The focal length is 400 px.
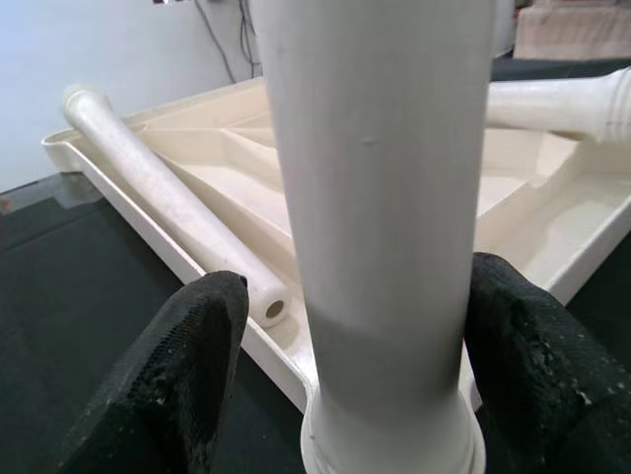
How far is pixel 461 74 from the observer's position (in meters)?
0.056

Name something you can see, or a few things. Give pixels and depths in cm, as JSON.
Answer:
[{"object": "upright leg", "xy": [381, 198], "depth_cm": 6.1}]

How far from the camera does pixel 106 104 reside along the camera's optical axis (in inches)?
14.08

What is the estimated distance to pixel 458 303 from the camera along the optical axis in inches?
2.96

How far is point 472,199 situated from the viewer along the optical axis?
0.220ft

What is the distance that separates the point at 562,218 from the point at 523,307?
0.209 m

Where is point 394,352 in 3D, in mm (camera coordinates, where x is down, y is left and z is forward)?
(22, -15, 74)

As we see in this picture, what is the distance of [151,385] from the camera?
0.191 feet

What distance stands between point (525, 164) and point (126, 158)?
284 mm

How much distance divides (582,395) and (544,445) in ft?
0.038

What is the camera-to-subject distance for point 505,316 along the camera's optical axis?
72 mm

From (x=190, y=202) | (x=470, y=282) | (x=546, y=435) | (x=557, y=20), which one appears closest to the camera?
(x=546, y=435)

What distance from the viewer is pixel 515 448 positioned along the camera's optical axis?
0.225 ft

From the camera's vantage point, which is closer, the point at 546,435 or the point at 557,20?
the point at 546,435

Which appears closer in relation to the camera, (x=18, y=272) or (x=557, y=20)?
(x=18, y=272)

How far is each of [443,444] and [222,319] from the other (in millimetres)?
57

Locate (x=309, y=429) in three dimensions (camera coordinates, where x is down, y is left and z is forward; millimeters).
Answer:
(52, 2, 105)

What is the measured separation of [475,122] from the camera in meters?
0.061
